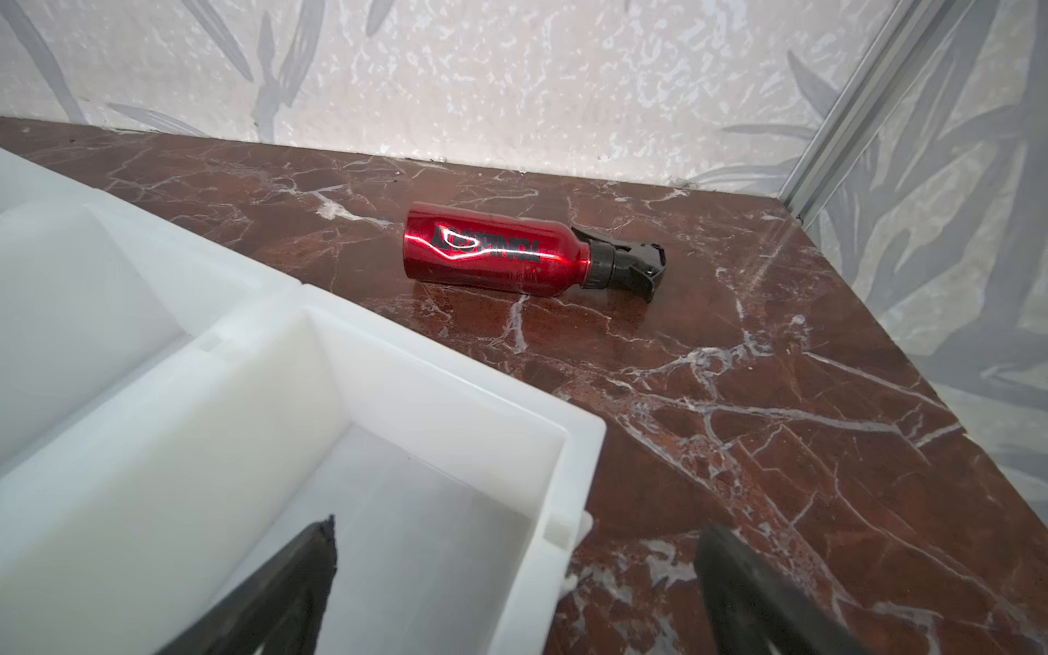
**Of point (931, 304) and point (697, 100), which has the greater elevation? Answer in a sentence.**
Of point (931, 304) and point (697, 100), point (697, 100) is higher.

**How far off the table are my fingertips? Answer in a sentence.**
The fingertips are 7.5 centimeters off the table.

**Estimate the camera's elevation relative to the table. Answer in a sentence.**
The lens's height over the table is 17.8 centimeters.

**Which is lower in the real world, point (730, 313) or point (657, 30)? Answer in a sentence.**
Of point (730, 313) and point (657, 30), point (730, 313) is lower.

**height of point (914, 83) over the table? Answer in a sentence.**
Relative to the table, the height of point (914, 83) is 10.4 centimeters.

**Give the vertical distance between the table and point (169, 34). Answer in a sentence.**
Point (169, 34) is 6.9 centimeters above the table.

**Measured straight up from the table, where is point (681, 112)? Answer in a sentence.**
Measured up from the table, point (681, 112) is at 5.1 centimeters.

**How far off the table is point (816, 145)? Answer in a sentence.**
Relative to the table, the height of point (816, 145) is 4.1 centimeters.

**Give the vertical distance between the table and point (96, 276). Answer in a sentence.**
Measured up from the table, point (96, 276) is at 5.3 centimeters.

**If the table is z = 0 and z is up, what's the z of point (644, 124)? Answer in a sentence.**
Point (644, 124) is 3.7 centimeters above the table.

